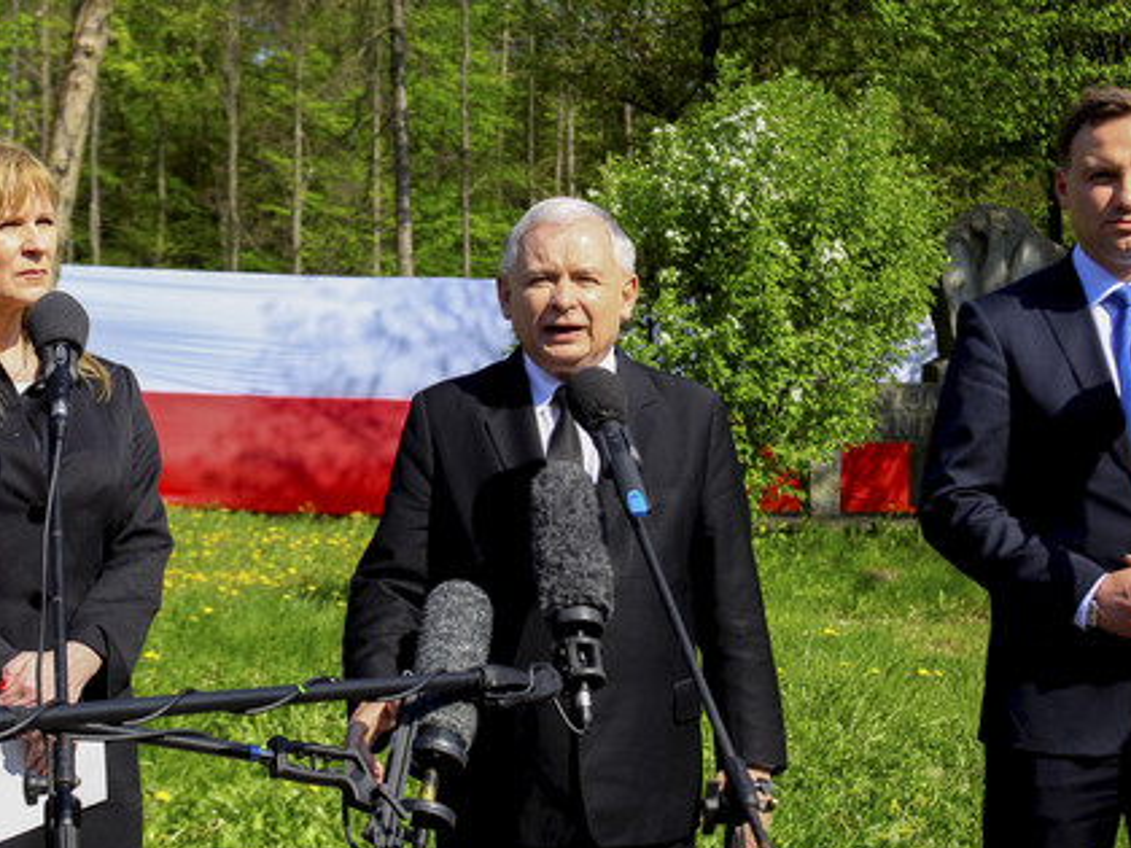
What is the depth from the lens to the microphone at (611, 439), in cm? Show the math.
Opposite edges: (596, 366), (629, 517)
True span parallel to the image plane: about 23.8 cm
Span in pixels = sqrt((629 - 596)^2 + (517 - 366)^2) = 155 px
Focal length: about 1530 px
Depth = focal length * true span / span in pixels = 1530 * 23.8 / 155 = 234.9 cm
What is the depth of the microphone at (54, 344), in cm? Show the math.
Opposite edges: (43, 294), (67, 396)
True span parallel to the image plane: about 16.4 cm
Span in pixels = sqrt((67 - 43)^2 + (396 - 294)^2) = 105 px
Depth = focal length * true span / span in pixels = 1530 * 16.4 / 105 = 239.0 cm
